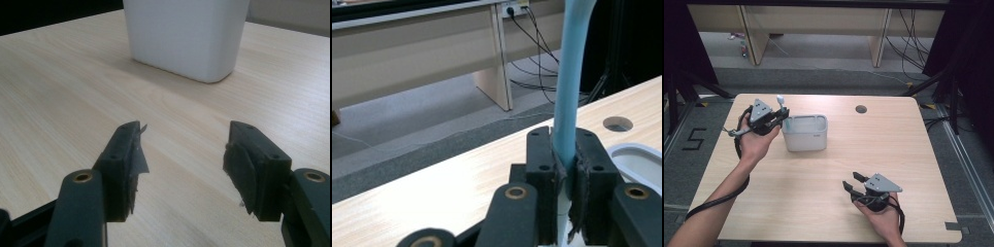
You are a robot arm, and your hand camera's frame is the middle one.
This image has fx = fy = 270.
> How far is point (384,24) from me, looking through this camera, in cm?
Estimated at 139.2 cm.
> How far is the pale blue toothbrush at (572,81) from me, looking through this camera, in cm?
Estimated at 8.1 cm.
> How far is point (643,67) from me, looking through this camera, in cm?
Estimated at 127.2 cm.
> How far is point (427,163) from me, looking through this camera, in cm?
Estimated at 155.7 cm.
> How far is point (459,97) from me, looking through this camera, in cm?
Estimated at 222.6 cm.
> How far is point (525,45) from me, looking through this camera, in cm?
Estimated at 171.7 cm.
